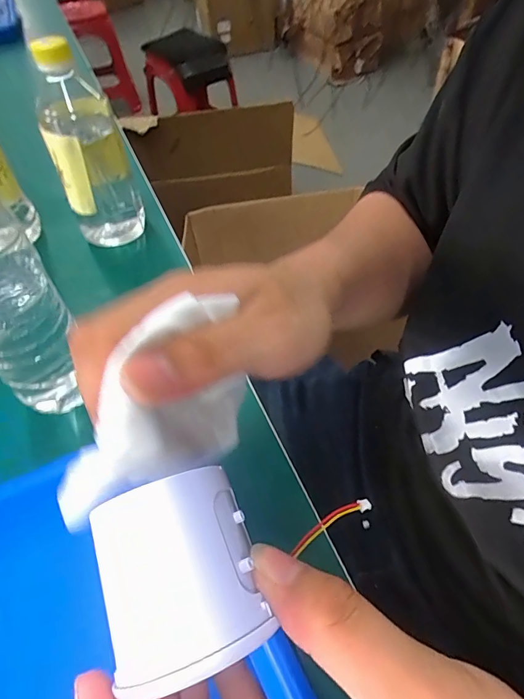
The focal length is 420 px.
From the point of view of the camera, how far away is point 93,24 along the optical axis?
5.424 ft

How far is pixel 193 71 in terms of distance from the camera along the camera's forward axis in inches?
60.09

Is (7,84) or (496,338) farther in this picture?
(7,84)

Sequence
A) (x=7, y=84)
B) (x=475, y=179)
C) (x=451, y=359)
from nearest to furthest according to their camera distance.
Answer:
(x=475, y=179) < (x=451, y=359) < (x=7, y=84)

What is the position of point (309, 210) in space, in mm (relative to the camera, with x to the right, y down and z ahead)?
(123, -363, 1085)

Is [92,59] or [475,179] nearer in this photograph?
[475,179]

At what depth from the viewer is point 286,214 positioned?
1.065 meters

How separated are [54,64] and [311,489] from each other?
0.426 meters

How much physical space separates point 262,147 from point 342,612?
115.3cm

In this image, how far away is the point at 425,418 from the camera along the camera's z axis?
302mm

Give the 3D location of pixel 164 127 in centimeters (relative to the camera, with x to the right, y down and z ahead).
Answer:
(-22.1, -50.3, 94.2)

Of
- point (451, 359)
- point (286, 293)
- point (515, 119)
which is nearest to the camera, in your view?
point (286, 293)

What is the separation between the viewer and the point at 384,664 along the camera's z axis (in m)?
0.118

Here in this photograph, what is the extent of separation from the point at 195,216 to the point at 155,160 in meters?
0.186

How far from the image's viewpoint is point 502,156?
0.245 m

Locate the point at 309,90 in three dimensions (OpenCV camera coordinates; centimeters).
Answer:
(26.8, -147.1, 236.0)

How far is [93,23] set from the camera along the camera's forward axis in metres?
1.645

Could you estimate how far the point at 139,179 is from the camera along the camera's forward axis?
484mm

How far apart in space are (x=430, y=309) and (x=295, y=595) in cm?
24.5

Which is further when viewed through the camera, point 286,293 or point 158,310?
point 286,293

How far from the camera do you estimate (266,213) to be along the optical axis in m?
1.046

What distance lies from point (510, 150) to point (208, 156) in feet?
3.192

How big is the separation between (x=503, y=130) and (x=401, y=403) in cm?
21.3
